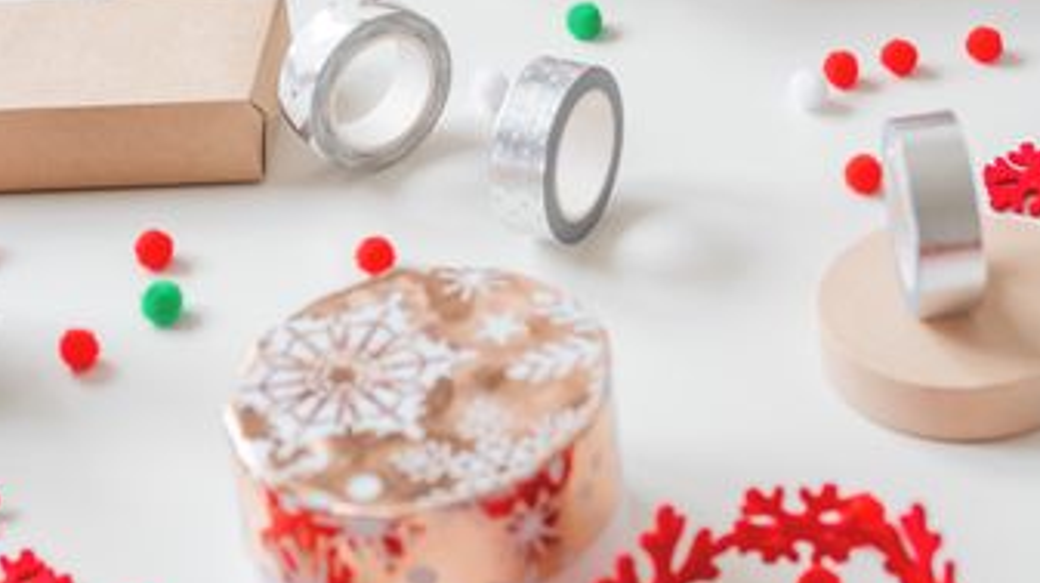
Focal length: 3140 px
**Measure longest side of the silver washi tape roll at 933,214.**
1.9 inches.

